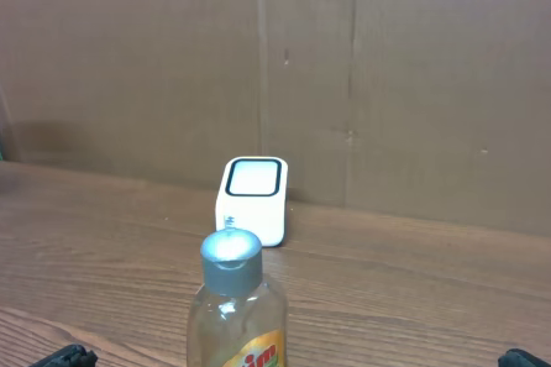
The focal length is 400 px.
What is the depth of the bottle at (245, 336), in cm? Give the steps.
Real span ≈ 5.4 cm
Endpoints: (188, 338), (285, 335)
Span in the image = √((285 − 188)² + (338 − 335)²) = 97 px
Distance from the camera = focal length × real span ÷ span in the image = 400 × 5.4 ÷ 97 = 22.3 cm
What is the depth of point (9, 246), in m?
0.528
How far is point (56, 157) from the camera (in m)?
0.880
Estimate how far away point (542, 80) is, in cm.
49.6
